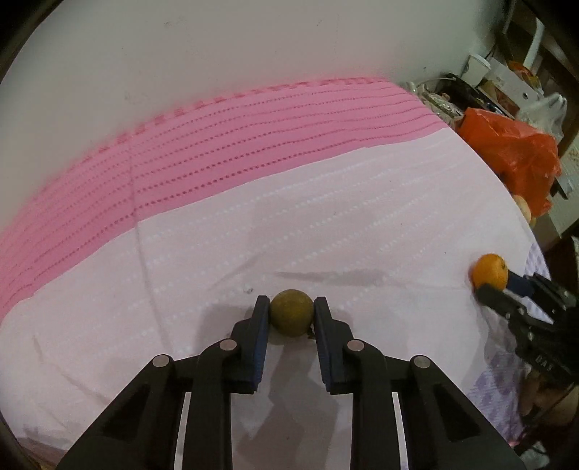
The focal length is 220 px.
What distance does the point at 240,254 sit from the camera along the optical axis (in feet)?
0.464

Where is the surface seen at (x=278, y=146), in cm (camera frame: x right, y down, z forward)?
(-1.2, -9.2, 19.6)

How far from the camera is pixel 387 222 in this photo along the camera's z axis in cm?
16.9

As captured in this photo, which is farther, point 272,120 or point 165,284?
point 272,120

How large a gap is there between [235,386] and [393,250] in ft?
0.465

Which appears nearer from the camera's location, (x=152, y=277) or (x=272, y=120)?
(x=152, y=277)

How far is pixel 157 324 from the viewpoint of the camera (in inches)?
4.40

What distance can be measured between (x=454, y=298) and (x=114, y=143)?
1.247ft

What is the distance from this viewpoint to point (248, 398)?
0.325ft

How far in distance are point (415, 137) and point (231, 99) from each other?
252 millimetres

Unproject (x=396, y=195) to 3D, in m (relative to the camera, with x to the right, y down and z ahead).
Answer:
(0.098, -0.045, 0.187)

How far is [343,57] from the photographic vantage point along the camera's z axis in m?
0.260

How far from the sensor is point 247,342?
0.078 m

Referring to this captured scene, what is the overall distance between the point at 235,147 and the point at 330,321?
0.563 ft

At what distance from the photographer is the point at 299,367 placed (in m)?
0.112

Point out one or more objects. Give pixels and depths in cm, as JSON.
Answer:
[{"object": "small green-brown fruit", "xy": [291, 313], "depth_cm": 10.2}]

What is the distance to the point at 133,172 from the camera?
6.47 inches

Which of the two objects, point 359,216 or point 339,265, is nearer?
point 339,265
